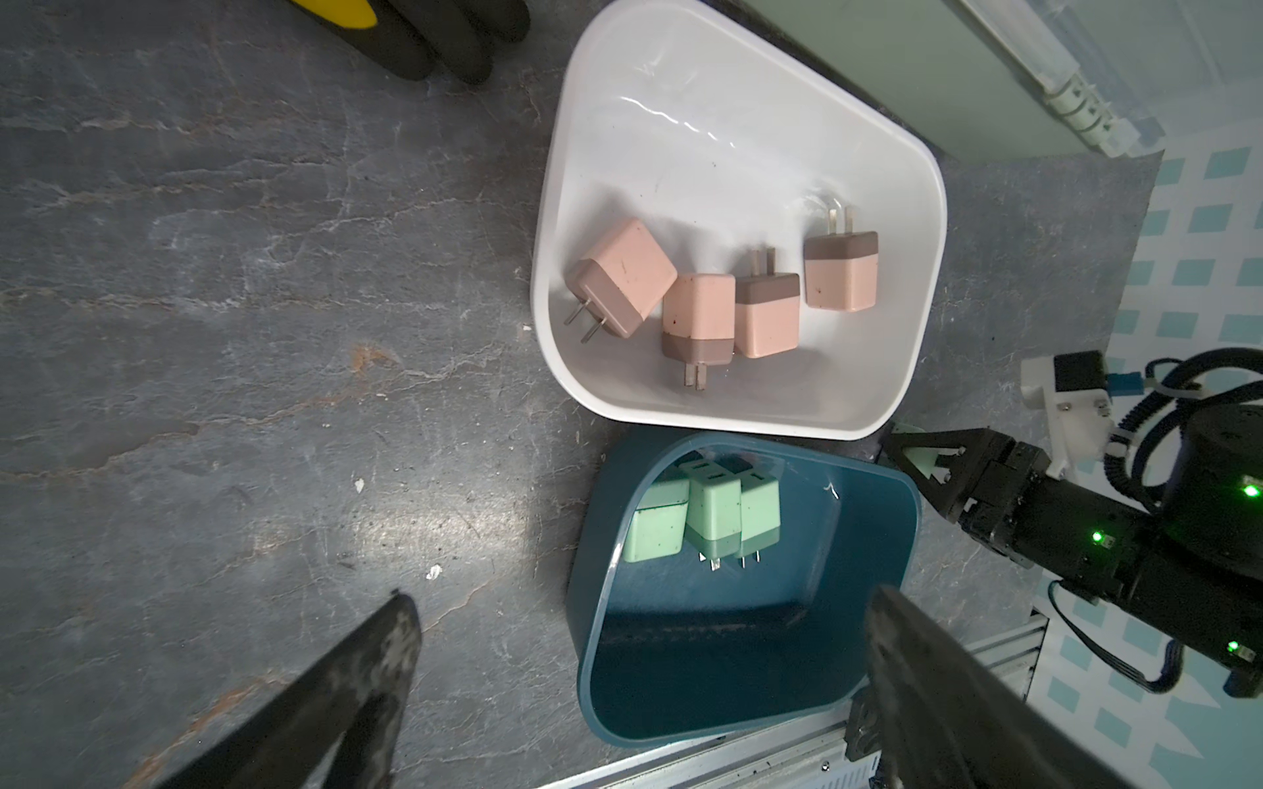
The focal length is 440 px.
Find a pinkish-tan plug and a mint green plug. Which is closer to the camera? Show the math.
Pinkish-tan plug: at (620, 281), depth ≈ 22.4 cm
Mint green plug: at (712, 524), depth ≈ 27.2 cm
Comparison: 22.4 < 27.2
Closer to the camera: pinkish-tan plug
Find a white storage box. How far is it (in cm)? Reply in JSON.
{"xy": [708, 138], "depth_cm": 25.6}
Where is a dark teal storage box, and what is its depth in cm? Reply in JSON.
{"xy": [708, 653], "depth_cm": 30.2}
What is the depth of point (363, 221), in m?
0.197
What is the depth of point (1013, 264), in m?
0.419
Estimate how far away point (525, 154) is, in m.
0.219
